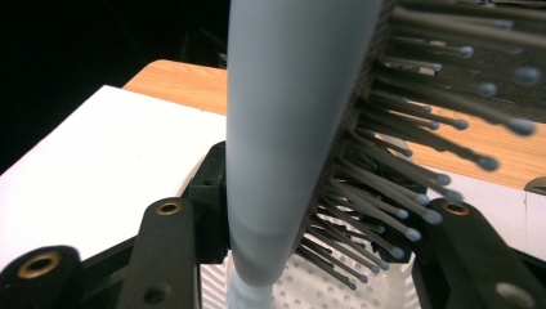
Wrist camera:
Q: Does the basket @ <309, 286> fall at a range of less than 9 cm from the camera? Return a boolean.
A: False
Q: Can you tell how far pixel <398, 276> is from the camera? (in cm) Round it. Number only.
A: 19
Q: What is the distance between the camera and pixel <466, 220>? (in cm) Round it. Number only.
A: 6
Q: From the camera, how far is pixel <200, 37>? (in cm) Round it. Number only.
A: 127
